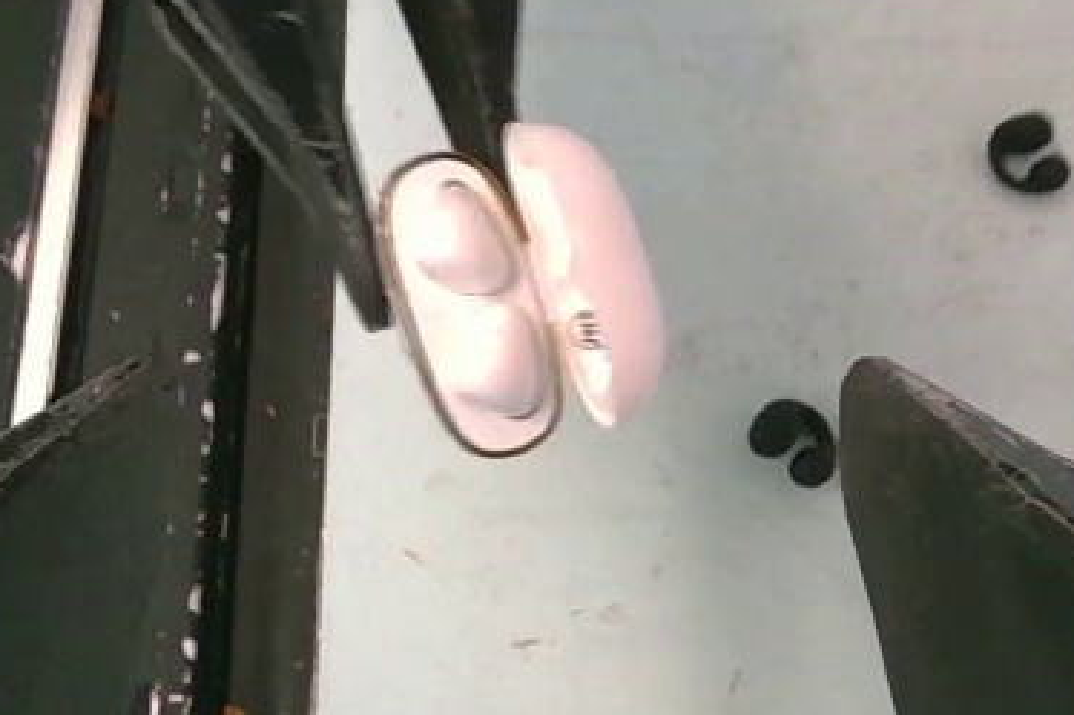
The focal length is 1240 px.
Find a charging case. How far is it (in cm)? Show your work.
Pixel: (518, 259)
Edges: (402, 332), (643, 247)
Size in the image = √((643 − 402)² + (332 − 247)²) = 256 px
True size ≈ 4.2 cm
Depth = focal length × true size ÷ size in the image = 1240 × 4.2 ÷ 256 = 20.3 cm
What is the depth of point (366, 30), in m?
0.416
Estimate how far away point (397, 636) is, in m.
0.342
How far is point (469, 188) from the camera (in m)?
0.210
